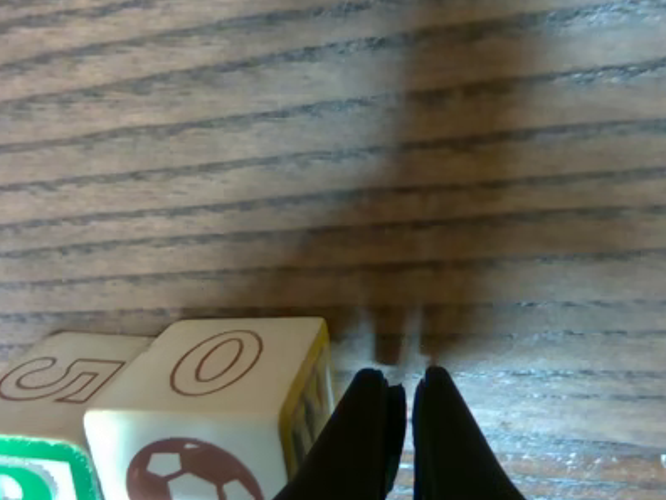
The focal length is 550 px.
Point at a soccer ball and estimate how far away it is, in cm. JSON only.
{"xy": [185, 475], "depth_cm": 7.8}
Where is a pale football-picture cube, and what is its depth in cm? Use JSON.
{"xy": [207, 421], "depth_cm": 7.6}
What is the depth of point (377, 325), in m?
0.10
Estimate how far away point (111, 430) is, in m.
0.08
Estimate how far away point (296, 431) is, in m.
0.08
